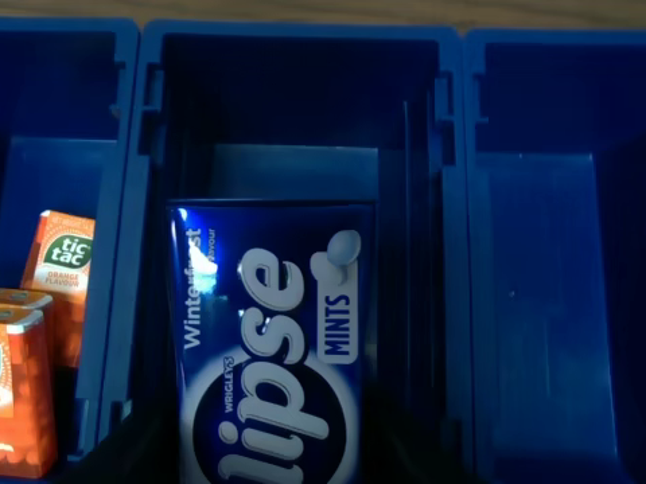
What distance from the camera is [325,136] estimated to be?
0.638 feet

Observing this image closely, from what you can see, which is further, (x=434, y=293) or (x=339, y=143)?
(x=339, y=143)

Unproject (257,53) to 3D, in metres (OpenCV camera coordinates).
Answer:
(-0.021, -0.060, 0.139)

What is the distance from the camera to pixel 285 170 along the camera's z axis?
200 mm

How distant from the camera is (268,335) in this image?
0.071 meters

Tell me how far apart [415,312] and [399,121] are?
0.254 feet

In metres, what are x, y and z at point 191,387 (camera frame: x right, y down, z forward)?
(-0.021, 0.024, 0.070)

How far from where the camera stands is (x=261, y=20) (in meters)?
0.231

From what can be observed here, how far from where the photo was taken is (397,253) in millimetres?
164

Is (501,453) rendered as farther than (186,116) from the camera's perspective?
Yes

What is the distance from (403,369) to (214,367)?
0.095m

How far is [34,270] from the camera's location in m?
0.165

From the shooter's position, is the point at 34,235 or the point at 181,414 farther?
the point at 34,235

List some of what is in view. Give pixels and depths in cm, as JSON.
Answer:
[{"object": "blue mint box", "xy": [272, 338], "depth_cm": 7.1}, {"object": "blue tray", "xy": [139, 202], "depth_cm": 12.3}]

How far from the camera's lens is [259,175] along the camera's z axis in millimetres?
198

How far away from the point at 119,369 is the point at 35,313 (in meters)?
0.057

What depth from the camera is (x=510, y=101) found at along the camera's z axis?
6.81 inches
